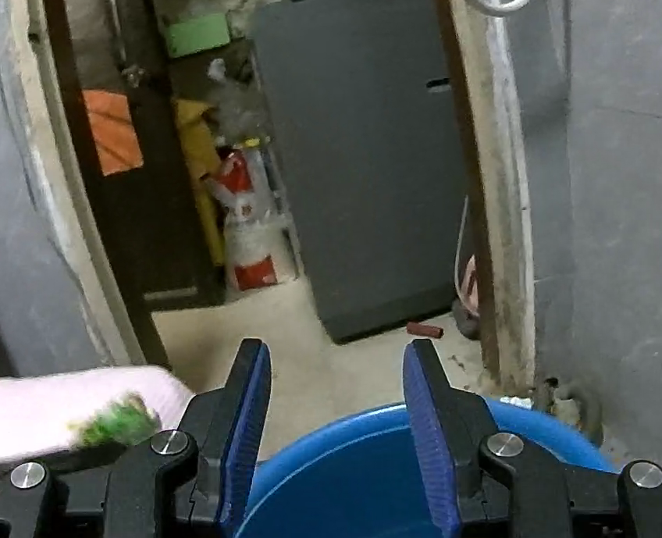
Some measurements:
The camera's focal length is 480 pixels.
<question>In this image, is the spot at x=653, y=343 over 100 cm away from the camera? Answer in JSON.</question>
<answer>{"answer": false}</answer>
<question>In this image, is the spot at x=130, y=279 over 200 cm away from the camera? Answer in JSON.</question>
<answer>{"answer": false}</answer>
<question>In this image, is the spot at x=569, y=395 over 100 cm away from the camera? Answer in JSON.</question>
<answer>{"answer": false}</answer>
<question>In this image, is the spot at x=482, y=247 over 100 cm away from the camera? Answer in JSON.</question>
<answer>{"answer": false}</answer>
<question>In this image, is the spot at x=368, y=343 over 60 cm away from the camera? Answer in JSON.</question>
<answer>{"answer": true}</answer>
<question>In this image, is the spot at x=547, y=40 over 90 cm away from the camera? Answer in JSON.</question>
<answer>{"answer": false}</answer>
